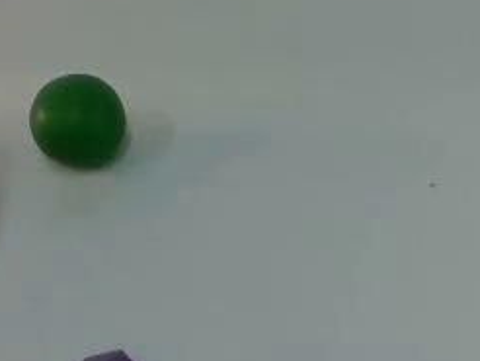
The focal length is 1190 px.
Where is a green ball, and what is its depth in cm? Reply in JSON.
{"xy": [79, 123], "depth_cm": 55.8}
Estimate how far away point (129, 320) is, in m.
0.51
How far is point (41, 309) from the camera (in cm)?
51.6
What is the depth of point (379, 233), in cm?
53.3
